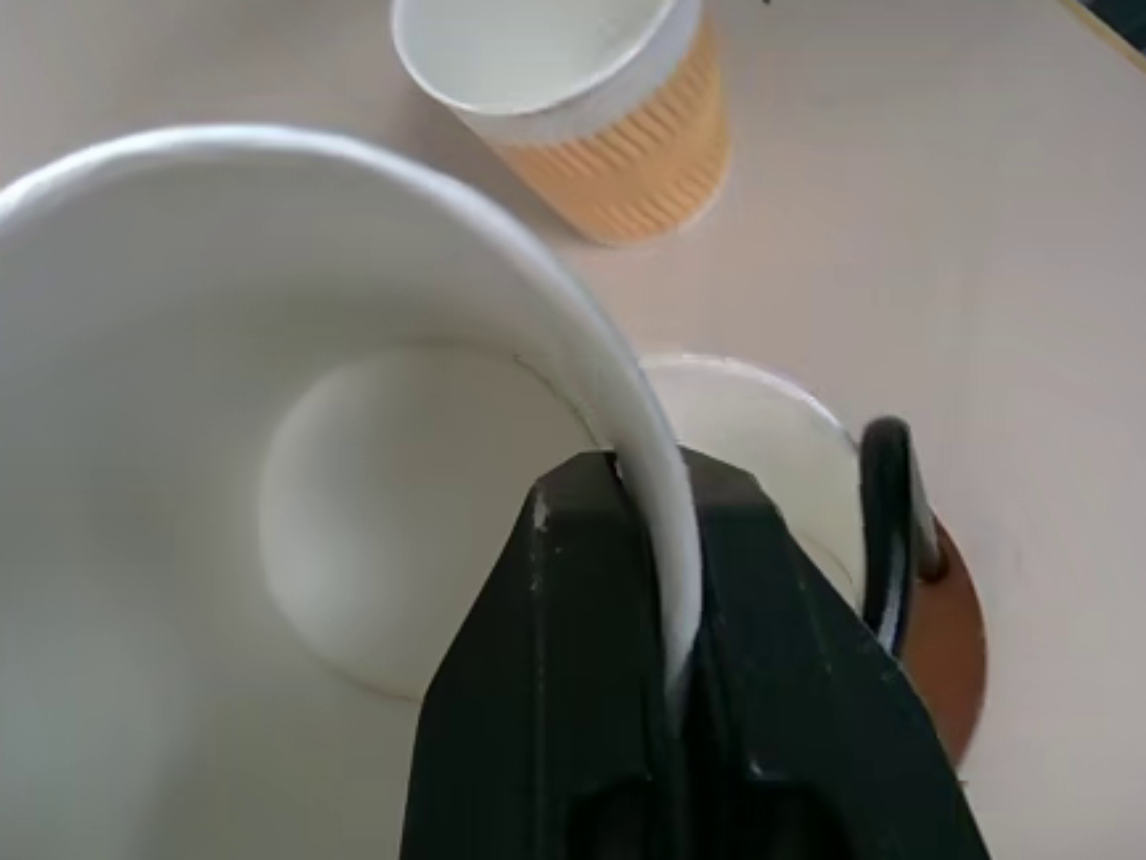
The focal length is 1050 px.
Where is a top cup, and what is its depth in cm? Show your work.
Pixel: (546, 14)
Opposite edges: (411, 76), (708, 25)
Span in the image = √((708 - 411)² + (76 - 25)²) = 301 px
Actual span ≈ 6.9 cm
Distance from the camera = focal length × actual span / span in the image = 1050 × 6.9 / 301 = 24.1 cm
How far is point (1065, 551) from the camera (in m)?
0.234
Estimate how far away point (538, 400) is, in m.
0.124
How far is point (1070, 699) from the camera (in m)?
0.224
